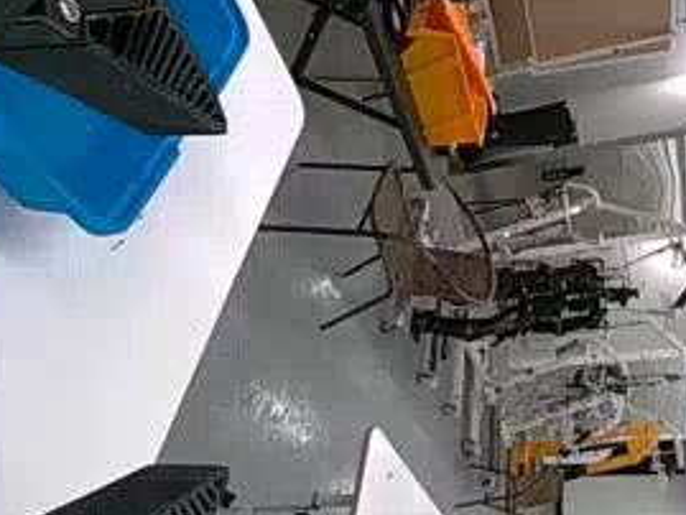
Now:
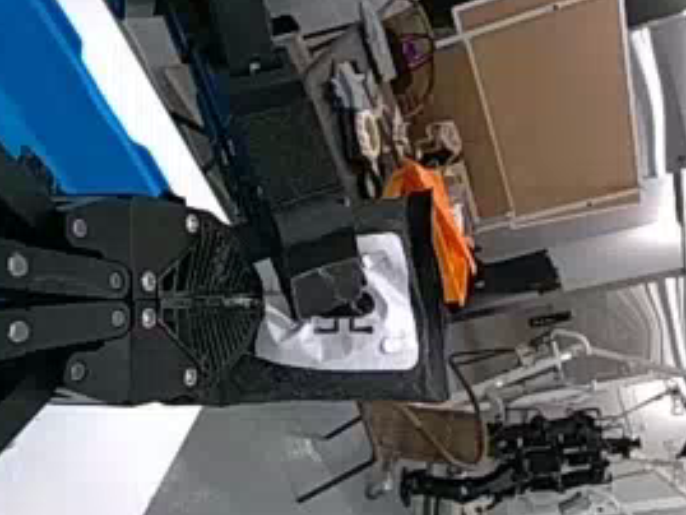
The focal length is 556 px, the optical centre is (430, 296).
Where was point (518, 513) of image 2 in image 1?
[518, 358]
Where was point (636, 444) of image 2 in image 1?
[634, 294]
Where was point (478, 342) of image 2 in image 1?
[489, 193]
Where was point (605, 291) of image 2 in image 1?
[622, 147]
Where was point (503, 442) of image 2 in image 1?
[509, 288]
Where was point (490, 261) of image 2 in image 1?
[507, 111]
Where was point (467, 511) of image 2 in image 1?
[471, 351]
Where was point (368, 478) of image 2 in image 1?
[382, 313]
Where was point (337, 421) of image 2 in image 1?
[357, 259]
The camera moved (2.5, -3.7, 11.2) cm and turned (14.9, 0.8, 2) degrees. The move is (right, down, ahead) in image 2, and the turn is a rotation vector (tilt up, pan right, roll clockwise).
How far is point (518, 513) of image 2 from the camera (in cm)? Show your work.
Match in image 1: (518, 358)
Lens distortion: small
Corrected for the turn = (518, 358) rotated by (-14.9, -0.8, -2) degrees = (520, 509)
Parallax in y = 509 - 513 = -4 px, too small to triangulate
Depth by eye ≈ 501.0 cm
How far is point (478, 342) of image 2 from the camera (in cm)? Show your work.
Match in image 1: (489, 193)
Lens distortion: small
Corrected for the turn = (489, 193) rotated by (-14.9, -0.8, -2) degrees = (479, 337)
Parallax in y = 337 - 342 = -5 px, too small to triangulate
Depth by eye ≈ 527.7 cm
